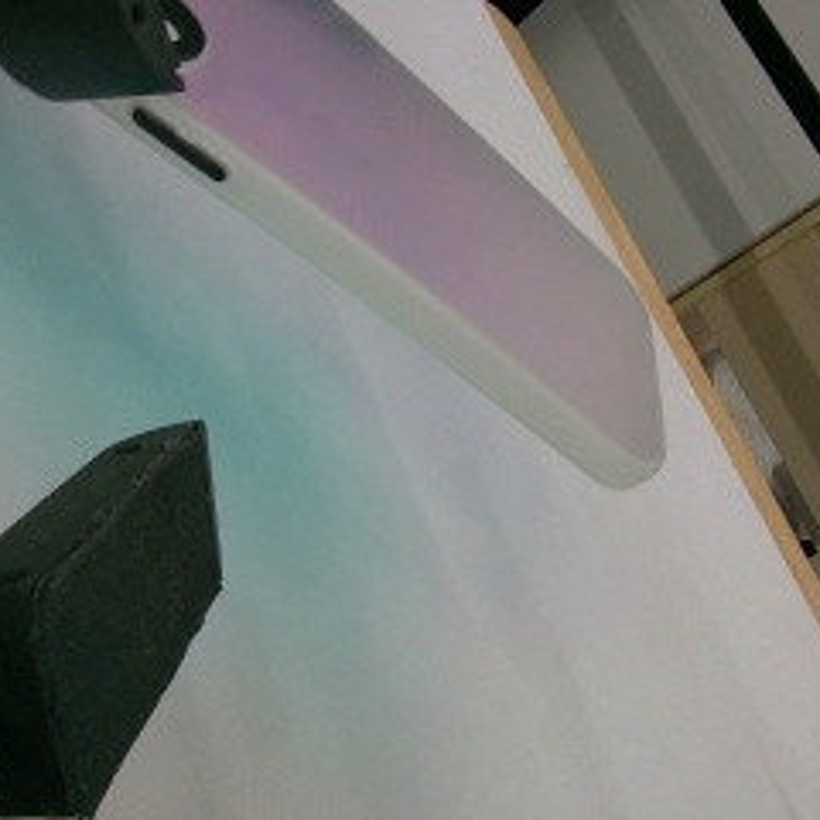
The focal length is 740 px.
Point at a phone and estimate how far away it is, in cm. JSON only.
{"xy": [305, 128], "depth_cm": 13.0}
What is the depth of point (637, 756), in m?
0.24
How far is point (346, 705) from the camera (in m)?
0.18
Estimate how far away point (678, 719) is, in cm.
26.7
